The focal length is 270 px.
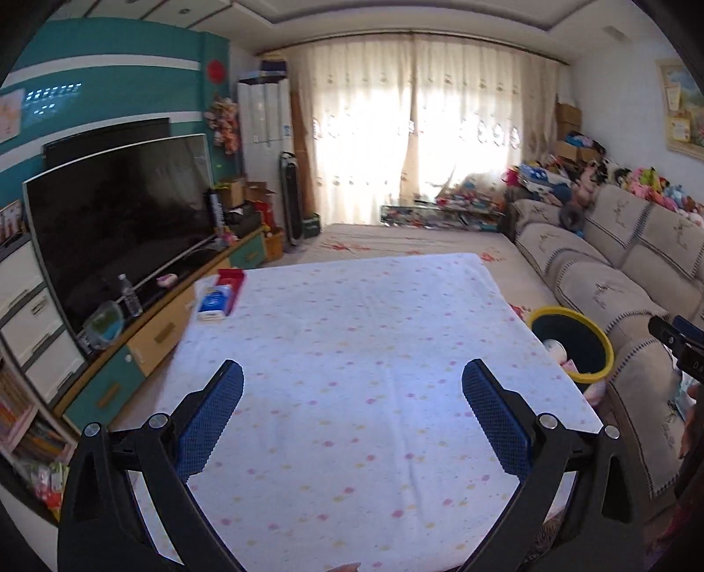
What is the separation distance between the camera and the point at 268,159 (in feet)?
7.55

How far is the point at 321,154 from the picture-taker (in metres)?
2.66

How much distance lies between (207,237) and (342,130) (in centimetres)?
175.6

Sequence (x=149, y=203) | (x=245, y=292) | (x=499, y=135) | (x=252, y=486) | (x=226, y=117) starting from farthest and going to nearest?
(x=499, y=135) → (x=226, y=117) → (x=149, y=203) → (x=245, y=292) → (x=252, y=486)

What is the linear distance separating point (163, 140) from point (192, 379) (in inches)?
69.79

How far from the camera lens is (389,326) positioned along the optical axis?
0.40 metres

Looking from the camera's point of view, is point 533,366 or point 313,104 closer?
point 533,366

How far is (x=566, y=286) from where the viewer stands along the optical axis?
3.861 feet

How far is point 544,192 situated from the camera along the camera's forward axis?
1.80 metres

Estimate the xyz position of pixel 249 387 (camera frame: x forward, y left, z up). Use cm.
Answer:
(30.2, 12.4, -12.0)

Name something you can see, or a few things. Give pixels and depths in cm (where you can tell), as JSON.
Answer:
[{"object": "dotted white cloth", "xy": [352, 335], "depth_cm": 38.6}, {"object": "TV", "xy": [119, 220]}, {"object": "red box", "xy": [231, 278], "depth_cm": 50.2}]

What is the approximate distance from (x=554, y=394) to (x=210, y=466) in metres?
0.41

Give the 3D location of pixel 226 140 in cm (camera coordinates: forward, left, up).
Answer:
(197.3, 110.3, 133.9)

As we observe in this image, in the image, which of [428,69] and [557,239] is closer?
[557,239]

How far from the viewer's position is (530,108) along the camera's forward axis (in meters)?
1.89

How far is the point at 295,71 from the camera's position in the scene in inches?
86.24

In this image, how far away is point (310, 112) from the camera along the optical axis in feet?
8.01

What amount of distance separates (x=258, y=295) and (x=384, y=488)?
1.273ft
